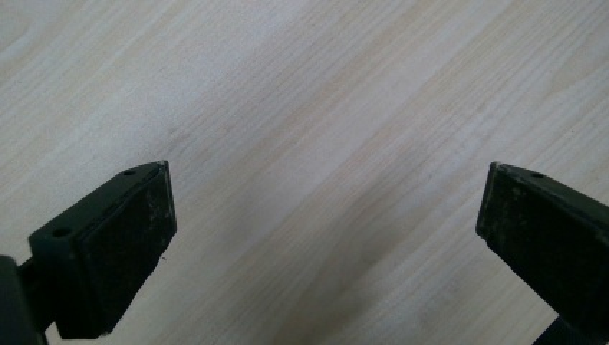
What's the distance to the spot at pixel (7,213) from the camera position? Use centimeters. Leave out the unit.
12.1
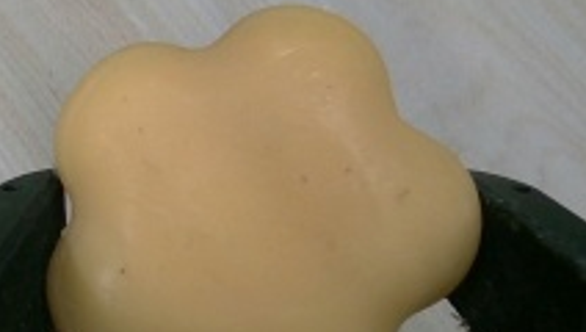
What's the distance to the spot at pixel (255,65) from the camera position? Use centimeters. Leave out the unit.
7.9
